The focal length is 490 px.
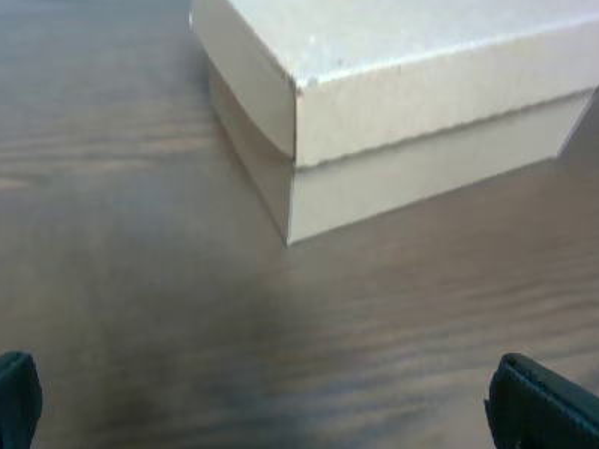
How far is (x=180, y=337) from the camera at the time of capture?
23.0 centimetres

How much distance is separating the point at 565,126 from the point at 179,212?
23.4 cm

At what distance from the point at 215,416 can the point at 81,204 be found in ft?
0.483

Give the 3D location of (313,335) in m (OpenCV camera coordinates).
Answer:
(0.006, 0.053, 0.236)

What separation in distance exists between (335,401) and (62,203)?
7.42 inches

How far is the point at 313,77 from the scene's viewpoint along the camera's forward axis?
18.7cm

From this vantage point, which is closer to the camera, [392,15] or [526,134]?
[392,15]

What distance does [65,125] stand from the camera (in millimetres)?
319

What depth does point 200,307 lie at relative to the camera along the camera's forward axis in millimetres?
241

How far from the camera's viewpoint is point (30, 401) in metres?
0.093

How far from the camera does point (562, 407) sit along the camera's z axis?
7.7cm

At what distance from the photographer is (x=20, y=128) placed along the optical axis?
0.315 metres

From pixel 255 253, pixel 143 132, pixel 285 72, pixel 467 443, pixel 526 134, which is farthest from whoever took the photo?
pixel 143 132

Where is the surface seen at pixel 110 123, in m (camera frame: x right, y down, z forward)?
(-0.130, -0.069, 0.323)

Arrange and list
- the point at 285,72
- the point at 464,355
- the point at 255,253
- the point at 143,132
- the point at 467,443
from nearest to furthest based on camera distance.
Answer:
the point at 285,72
the point at 467,443
the point at 464,355
the point at 255,253
the point at 143,132

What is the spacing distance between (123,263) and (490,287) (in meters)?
0.192

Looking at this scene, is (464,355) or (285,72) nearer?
(285,72)

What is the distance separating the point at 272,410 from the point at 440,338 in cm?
8.7

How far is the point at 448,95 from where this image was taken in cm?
22.3

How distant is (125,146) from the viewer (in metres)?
0.310

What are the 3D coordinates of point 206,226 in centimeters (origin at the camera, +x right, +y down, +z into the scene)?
(-5.3, 0.1, 27.3)

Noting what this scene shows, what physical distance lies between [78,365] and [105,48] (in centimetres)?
26.9

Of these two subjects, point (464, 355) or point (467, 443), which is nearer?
point (467, 443)
